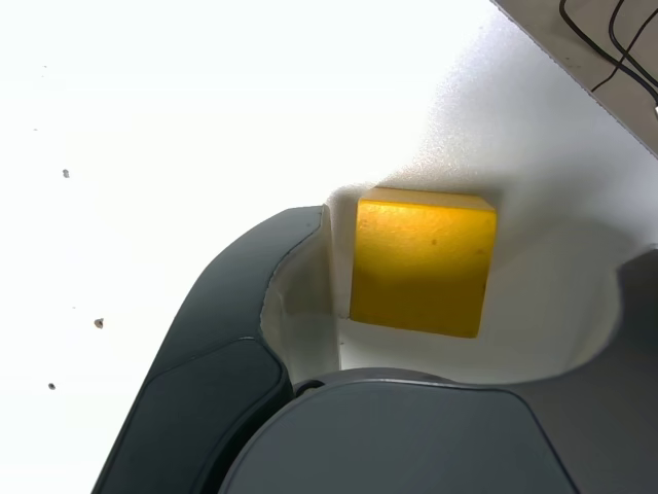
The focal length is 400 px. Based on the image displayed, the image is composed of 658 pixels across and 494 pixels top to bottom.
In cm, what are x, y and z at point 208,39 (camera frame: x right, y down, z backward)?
(-4.6, -8.2, -15.7)

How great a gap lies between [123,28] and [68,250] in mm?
108

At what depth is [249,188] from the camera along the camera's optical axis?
0.169 meters

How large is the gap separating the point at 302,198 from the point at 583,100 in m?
0.105

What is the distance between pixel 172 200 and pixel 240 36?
0.243 feet

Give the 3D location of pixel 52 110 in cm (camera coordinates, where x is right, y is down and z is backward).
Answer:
(-12.5, -6.2, -18.1)

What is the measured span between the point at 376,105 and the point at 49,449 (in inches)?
10.57

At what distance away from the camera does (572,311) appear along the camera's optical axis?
15.1cm

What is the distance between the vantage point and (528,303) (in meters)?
0.154

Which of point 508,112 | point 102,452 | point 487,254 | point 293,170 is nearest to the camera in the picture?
point 487,254

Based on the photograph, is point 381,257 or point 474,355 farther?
point 474,355

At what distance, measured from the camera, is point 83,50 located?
17.1cm

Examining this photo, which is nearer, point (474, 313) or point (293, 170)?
point (474, 313)

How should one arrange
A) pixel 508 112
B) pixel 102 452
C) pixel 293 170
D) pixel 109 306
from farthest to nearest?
pixel 102 452, pixel 109 306, pixel 293 170, pixel 508 112

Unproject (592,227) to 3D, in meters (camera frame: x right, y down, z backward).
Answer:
(0.096, -0.007, -0.143)

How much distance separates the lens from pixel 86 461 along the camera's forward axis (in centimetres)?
23.4

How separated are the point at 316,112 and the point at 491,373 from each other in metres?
0.127

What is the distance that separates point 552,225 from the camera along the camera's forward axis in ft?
0.478

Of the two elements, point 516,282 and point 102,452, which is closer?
point 516,282

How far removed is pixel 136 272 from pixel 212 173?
65mm

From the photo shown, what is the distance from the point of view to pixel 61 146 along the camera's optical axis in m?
0.185

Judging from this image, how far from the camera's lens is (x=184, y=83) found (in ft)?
0.538

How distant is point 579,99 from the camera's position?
13.4cm
